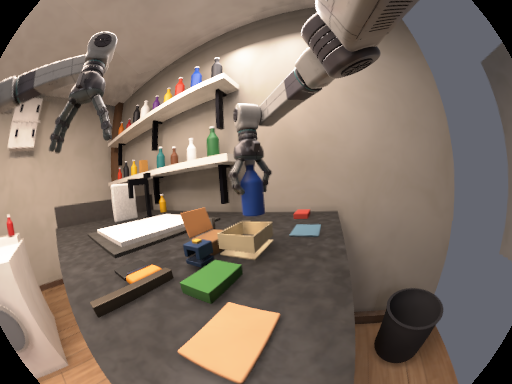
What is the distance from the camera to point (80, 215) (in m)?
0.960

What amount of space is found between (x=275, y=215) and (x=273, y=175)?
10.80 inches

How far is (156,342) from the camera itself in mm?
158

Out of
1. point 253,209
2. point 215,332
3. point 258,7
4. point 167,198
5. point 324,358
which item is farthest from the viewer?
point 167,198

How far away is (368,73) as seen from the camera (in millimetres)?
815

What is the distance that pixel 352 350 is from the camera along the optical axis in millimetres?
131

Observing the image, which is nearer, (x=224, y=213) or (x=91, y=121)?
(x=224, y=213)

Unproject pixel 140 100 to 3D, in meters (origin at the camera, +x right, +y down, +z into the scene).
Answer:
(-1.608, -1.274, 1.814)

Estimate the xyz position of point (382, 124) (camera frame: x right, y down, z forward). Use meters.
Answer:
(0.798, -0.426, 0.838)

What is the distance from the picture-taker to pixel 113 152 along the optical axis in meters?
2.044

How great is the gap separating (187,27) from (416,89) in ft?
6.505

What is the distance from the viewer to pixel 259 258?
47.6 cm

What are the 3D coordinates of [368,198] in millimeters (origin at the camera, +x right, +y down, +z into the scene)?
(699, 40, 926)

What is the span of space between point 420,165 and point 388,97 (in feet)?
1.600

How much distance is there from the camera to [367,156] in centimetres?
90.6

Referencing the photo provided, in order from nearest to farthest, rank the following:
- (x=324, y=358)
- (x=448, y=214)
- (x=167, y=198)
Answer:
(x=324, y=358), (x=448, y=214), (x=167, y=198)

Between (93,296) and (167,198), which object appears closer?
(93,296)

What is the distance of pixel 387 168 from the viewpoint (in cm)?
85.7

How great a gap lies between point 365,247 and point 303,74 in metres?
1.093

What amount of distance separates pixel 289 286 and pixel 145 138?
2.191m

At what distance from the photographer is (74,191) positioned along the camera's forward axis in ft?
4.969

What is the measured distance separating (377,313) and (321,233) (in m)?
1.047

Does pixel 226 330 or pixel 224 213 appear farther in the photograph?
pixel 224 213
